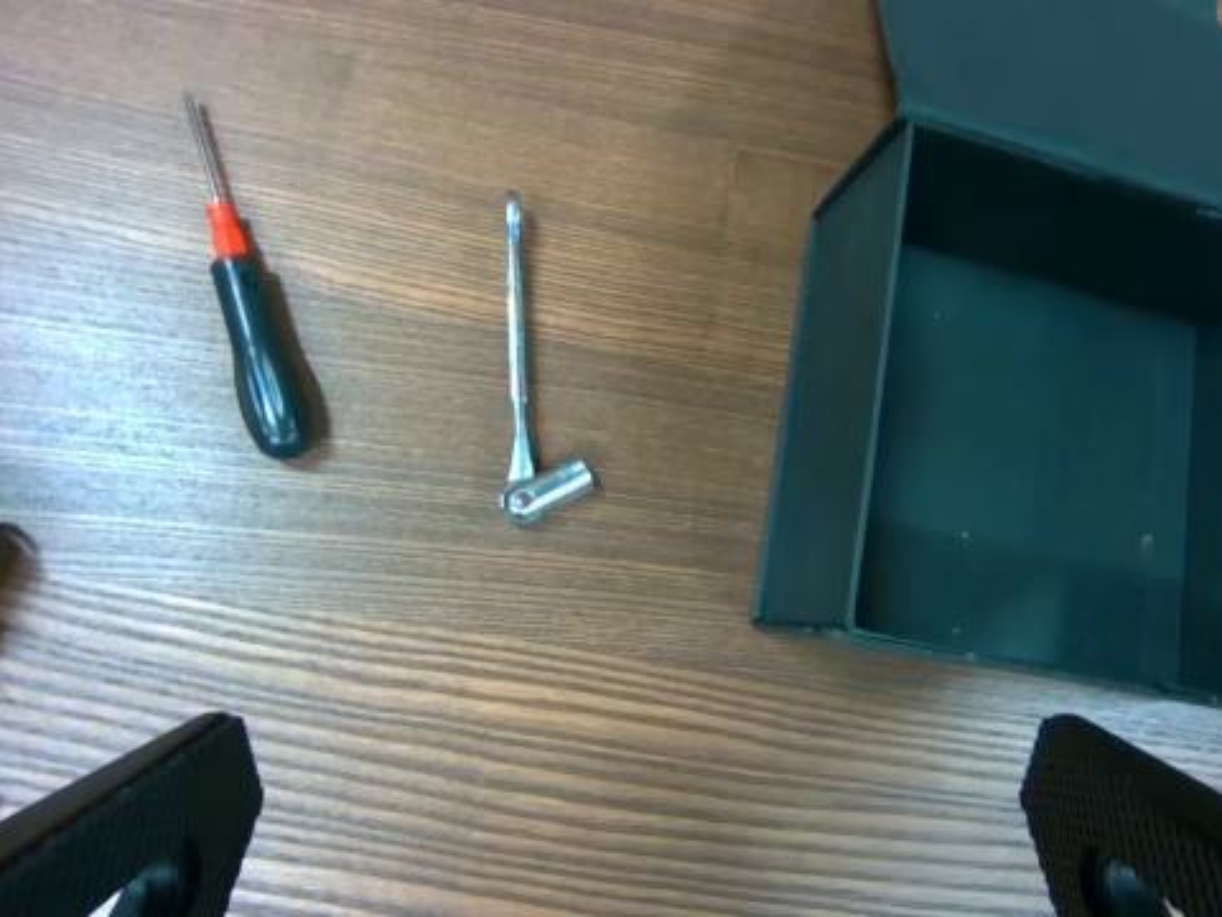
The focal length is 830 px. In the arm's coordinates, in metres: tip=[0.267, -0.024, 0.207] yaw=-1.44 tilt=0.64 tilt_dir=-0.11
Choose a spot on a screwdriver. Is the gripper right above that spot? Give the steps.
Screwdriver: pixel (271, 370)
Where the gripper would land: (538, 644)
Gap right in the picture ≈ -0.098 m
Gap up in the picture ≈ 0.095 m
Picture right, in the arm's axes = (cos(yaw), sin(yaw)) = (cos(-1.44), sin(-1.44)) = (0.130, -0.991)
Picture up, in the arm's axes = (-sin(yaw), cos(yaw)) = (0.991, 0.130)
Move = gap right * picture right + gap up * picture up = -0.098 * (0.130, -0.991) + 0.095 * (0.991, 0.130) = (0.081, 0.109) m
Target = tip + move = (0.267, -0.024) + (0.081, 0.109) = (0.348, 0.085) m
Distance to move = sqrt(0.081^2 + 0.109^2) = 0.136 m
Lined up (within 0.02 m)? 0.136 >= 0.02, so no
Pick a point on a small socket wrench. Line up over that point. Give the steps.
Small socket wrench: pixel (535, 495)
Where the gripper would land: (538, 644)
Gap right in the picture ≈ -0.004 m
Gap up in the picture ≈ 0.055 m
Picture right, in the arm's axes = (cos(yaw), sin(yaw)) = (cos(-1.44), sin(-1.44)) = (0.130, -0.991)
Picture up, in the arm's axes = (-sin(yaw), cos(yaw)) = (0.991, 0.130)
Move = gap right * picture right + gap up * picture up = -0.004 * (0.130, -0.991) + 0.055 * (0.991, 0.130) = (0.054, 0.011) m
Target = tip + move = (0.267, -0.024) + (0.054, 0.011) = (0.321, -0.013) m
Distance to move = sqrt(0.054^2 + 0.011^2) = 0.055 m
Already lined up (within 0.02 m)? 0.055 >= 0.02, so no
